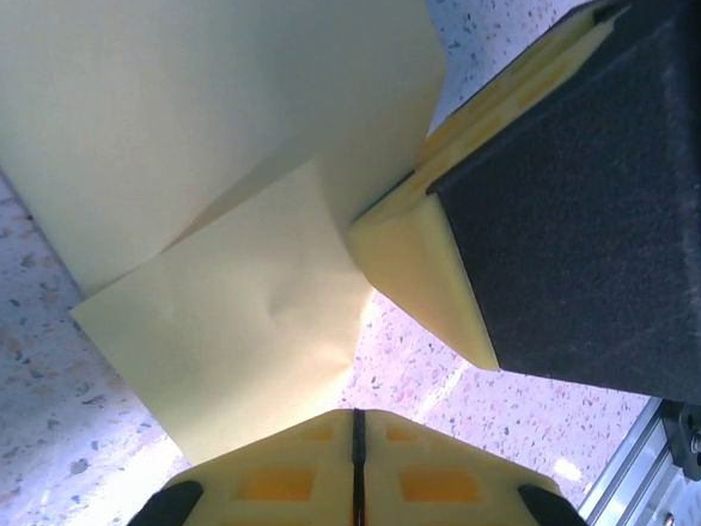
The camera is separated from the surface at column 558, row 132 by 6 cm.
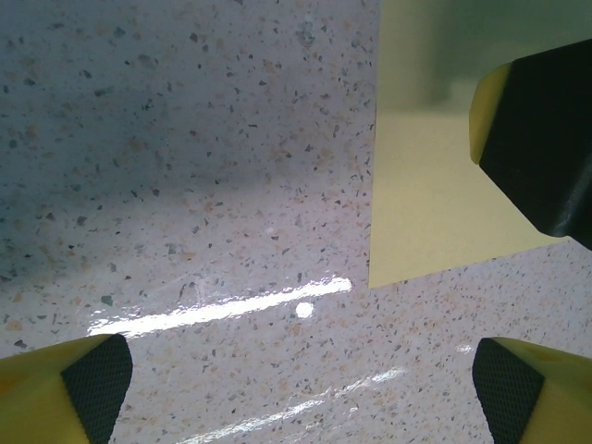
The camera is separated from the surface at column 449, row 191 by 18 cm.
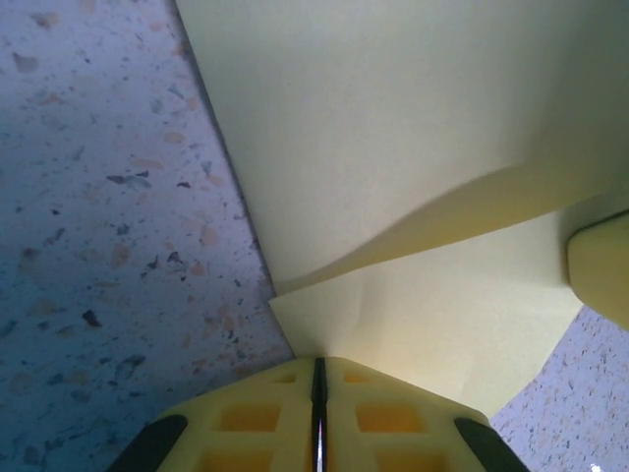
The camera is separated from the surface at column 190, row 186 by 7 cm.
